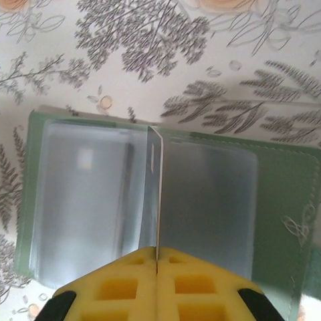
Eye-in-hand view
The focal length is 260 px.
**Depth reading at the floral worktop at (137, 40)? Measure in cm. No need to be exact. Digits only.**
14

**Which is the closer of the two, the spot at (84, 130) or the open card holder at (285, 201)?**
open card holder at (285, 201)

**which is nearer, the spot at (128, 27) or the spot at (311, 259)**
spot at (311, 259)

**Is the spot at (309, 116) less than 5 centimetres away from where the picture was taken?**
No.

**What's the distance to the spot at (214, 17) from the camera position? Measure in cm. No need to be exact. Digits only.**
13

**Can you measure the spot at (223, 255) to the spot at (309, 116)? Measure in cm. No need to be exact. Digits only.**
7

**Please determine how far apart the open card holder at (285, 201) and the floral worktop at (137, 40) are. Measure in cm. No need to be exact. Digits only.**
11

